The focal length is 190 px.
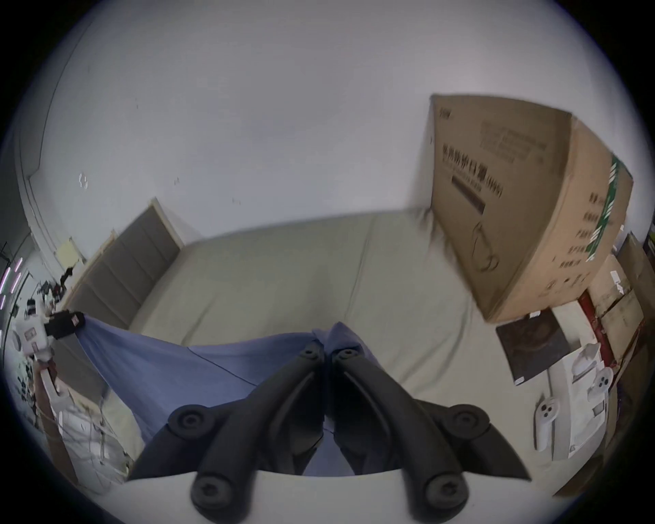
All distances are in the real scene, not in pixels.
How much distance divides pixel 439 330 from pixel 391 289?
6.71 inches

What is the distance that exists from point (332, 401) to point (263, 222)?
96.6 centimetres

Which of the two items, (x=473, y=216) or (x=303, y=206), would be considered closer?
(x=473, y=216)

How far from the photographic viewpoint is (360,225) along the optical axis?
2.479 feet

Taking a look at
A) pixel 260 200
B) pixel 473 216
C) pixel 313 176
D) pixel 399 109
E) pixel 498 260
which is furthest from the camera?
pixel 260 200

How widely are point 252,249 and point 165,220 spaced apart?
0.761 m

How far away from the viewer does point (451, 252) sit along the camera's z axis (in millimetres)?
568

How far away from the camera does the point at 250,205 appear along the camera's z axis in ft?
2.908

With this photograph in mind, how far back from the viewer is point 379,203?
2.713 feet

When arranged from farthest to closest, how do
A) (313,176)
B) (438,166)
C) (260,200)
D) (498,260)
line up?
1. (260,200)
2. (313,176)
3. (438,166)
4. (498,260)

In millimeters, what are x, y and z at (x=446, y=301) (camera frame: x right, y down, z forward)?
(314, 104, 446)

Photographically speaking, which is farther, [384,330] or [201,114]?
[201,114]

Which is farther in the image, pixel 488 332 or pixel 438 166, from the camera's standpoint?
pixel 438 166

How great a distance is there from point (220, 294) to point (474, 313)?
783mm

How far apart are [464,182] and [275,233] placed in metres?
0.747

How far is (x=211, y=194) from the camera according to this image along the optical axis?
0.853 metres

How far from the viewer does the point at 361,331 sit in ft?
1.432

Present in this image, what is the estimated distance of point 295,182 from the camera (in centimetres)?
79.6

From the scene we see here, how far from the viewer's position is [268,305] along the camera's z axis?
53.8 centimetres

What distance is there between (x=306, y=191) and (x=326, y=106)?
0.375 m

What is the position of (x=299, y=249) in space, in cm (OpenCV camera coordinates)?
(-10.4, -4.6, 70.6)

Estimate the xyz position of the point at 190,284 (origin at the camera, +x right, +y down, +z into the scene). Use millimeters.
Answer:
(-574, 90, 677)

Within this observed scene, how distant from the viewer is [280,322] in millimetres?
491
